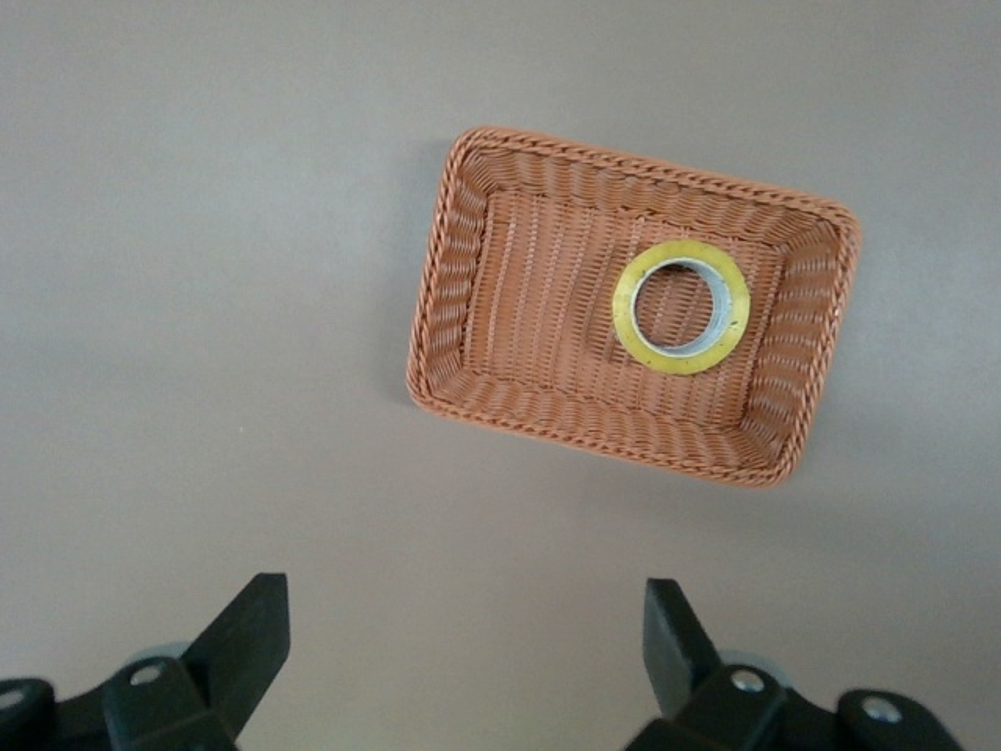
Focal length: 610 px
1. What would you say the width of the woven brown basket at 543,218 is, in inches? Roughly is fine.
13 inches wide.
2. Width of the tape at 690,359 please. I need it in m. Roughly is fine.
0.11 meters, roughly.
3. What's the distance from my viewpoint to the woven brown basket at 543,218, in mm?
Around 555 millimeters.
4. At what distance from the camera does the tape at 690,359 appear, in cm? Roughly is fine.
The camera is 52 centimeters from the tape at 690,359.
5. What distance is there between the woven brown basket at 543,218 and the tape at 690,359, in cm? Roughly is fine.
I'd say 18 centimeters.
